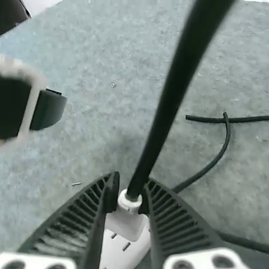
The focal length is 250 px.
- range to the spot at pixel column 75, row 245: 0.081 m
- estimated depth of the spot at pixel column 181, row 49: 0.059 m
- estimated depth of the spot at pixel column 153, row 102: 0.282 m
